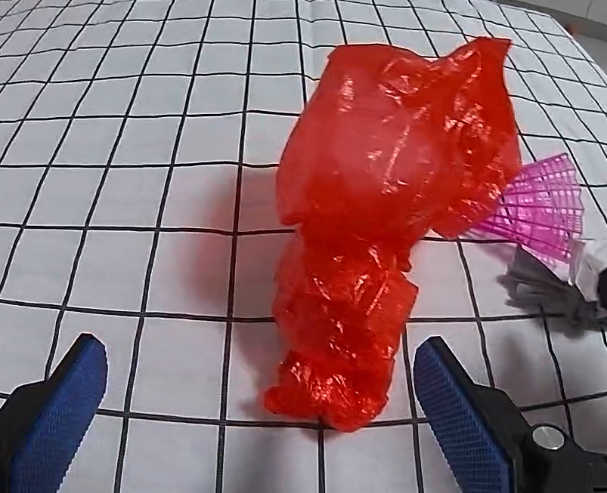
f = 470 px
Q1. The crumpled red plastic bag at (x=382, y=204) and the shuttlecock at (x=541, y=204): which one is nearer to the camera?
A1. crumpled red plastic bag

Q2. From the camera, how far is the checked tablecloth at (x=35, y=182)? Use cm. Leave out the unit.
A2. 23.5

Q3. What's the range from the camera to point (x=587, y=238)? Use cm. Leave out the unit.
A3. 24.6

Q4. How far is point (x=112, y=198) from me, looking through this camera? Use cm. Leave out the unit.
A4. 23.2

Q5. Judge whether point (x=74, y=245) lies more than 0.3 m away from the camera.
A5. No.

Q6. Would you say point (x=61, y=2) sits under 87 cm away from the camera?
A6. Yes.

